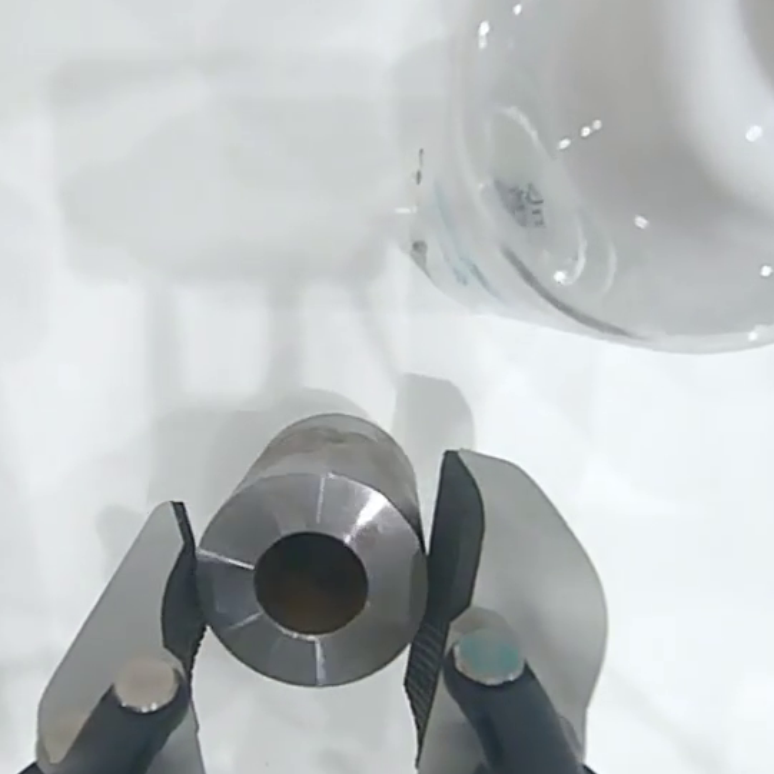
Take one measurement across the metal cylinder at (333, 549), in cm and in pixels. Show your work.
Real size ~ 3.1 cm
Edges: (199, 557), (422, 545)
Size in pixels = sqrt((422 - 199)**2 + (557 - 545)**2) = 223 px
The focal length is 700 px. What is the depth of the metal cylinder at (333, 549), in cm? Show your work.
Distance from the camera = focal length * real size / size in pixels = 700 * 3.1 / 223 = 9.7 cm
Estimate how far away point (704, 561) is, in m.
0.157
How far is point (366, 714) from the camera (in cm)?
17.6
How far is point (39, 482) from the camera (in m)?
0.165
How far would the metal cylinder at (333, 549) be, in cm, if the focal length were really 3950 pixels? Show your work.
Distance from the camera = focal length * real size / size in pixels = 3950 * 3.1 / 223 = 54.9 cm
